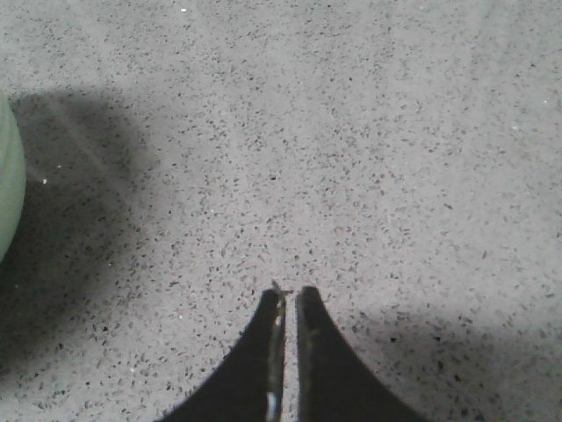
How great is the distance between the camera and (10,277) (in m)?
0.222

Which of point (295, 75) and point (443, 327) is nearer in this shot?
point (443, 327)

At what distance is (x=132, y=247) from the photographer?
0.221 m

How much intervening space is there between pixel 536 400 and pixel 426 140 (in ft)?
0.429

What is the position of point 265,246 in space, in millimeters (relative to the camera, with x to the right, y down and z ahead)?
(-9, 22, 211)

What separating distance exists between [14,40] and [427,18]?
315 millimetres

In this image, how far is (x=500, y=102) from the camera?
0.792 ft

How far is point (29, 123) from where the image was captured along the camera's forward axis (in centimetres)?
28.7

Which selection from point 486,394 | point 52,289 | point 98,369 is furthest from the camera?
point 52,289

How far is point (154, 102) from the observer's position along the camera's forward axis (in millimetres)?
281

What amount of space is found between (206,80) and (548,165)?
8.09 inches

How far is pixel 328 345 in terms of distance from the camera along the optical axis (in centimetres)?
8.3

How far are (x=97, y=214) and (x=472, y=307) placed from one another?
194 millimetres

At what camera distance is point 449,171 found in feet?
0.722

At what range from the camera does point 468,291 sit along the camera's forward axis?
0.608 ft

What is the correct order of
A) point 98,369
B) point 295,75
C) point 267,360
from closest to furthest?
point 267,360, point 98,369, point 295,75

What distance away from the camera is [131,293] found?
20.7 cm

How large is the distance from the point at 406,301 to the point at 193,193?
12.3 cm

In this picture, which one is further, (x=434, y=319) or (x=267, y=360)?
(x=434, y=319)

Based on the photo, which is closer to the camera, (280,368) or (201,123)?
(280,368)

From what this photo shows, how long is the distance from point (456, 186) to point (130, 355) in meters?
0.172

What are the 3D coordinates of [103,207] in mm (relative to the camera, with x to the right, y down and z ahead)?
(-100, 3, 239)

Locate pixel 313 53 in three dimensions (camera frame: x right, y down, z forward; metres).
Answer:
(0.020, -0.099, 0.287)
